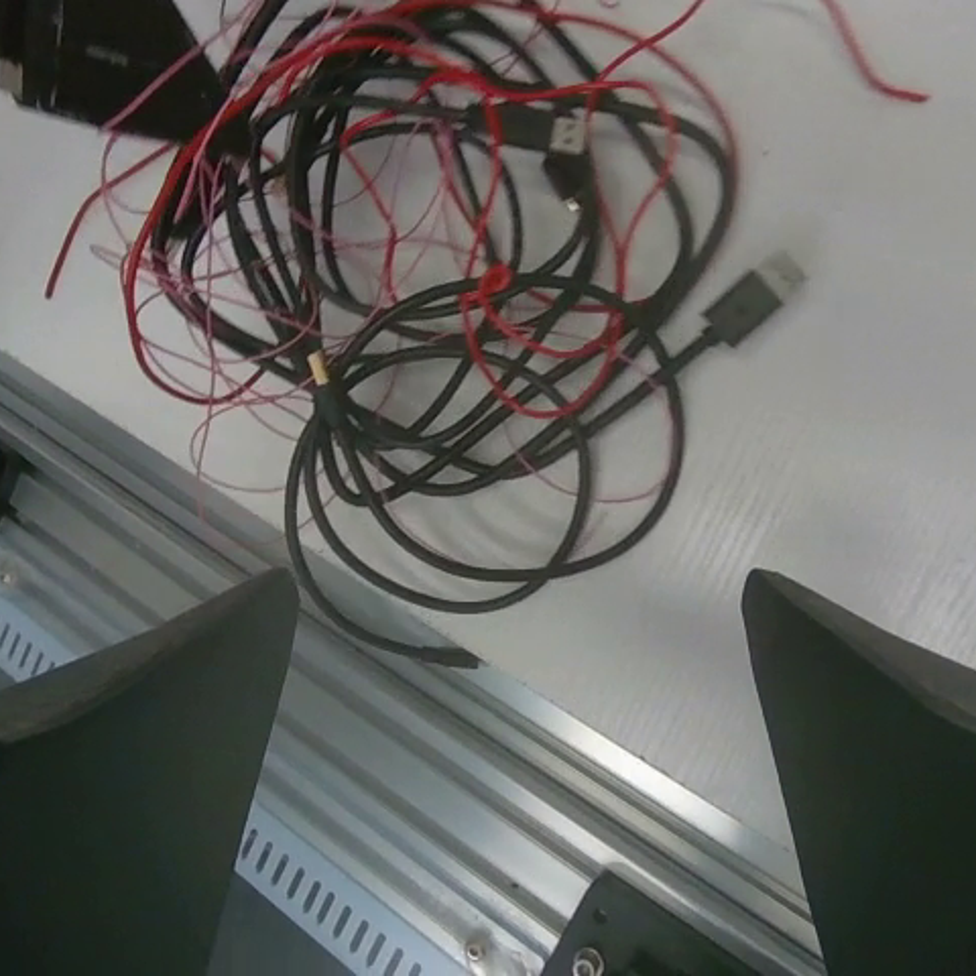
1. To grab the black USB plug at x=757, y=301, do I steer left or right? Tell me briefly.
Right!
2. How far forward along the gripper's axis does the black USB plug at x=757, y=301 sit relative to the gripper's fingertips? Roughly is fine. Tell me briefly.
Around 19 cm to go.
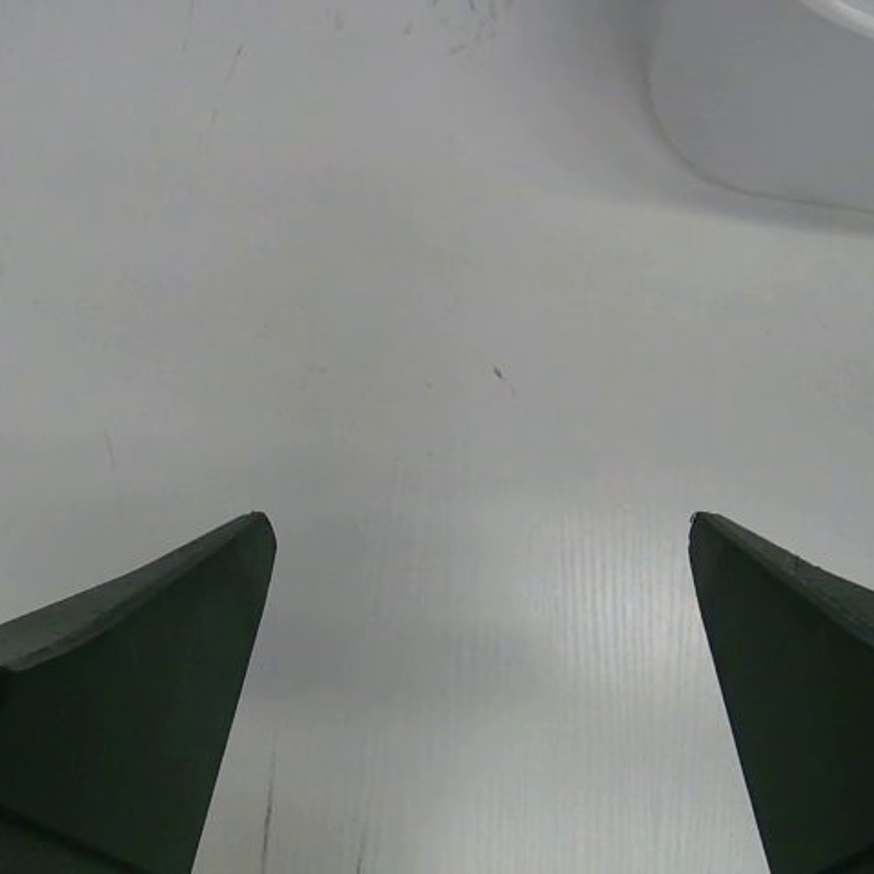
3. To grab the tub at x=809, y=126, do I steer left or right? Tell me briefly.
Right!
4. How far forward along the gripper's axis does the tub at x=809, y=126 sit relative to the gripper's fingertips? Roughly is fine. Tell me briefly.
Around 20 cm to go.
